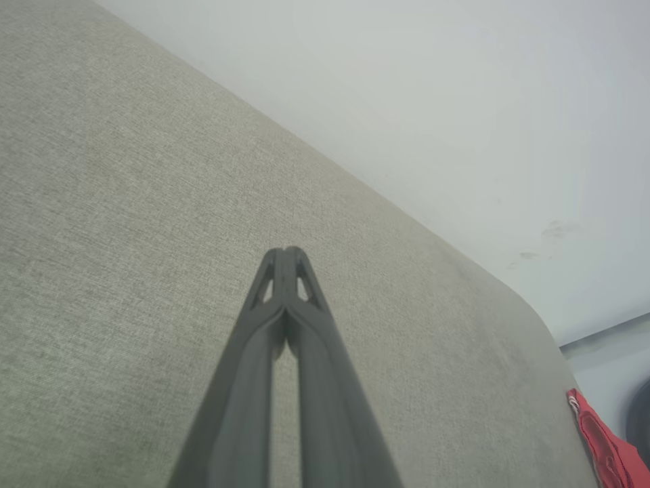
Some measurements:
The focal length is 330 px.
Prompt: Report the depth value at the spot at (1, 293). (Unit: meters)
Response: Close to 0.137m.

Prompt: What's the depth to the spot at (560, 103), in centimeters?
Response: 59.1cm, roughly.

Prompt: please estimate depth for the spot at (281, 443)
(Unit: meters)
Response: About 0.185m from the camera.

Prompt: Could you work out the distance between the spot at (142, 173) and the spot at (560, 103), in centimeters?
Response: Roughly 68.4cm in a straight line.

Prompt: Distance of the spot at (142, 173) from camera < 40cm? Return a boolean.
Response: true

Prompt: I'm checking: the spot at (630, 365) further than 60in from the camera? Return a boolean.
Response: false

